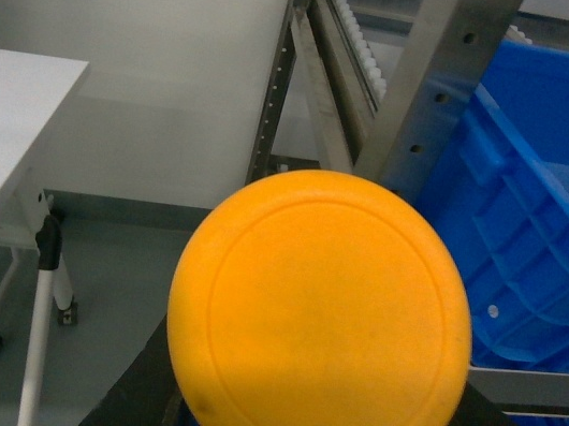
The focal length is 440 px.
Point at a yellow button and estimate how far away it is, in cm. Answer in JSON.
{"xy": [319, 299], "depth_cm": 6.5}
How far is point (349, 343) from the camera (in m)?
0.064
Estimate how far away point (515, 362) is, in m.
0.356
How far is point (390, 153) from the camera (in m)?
0.393
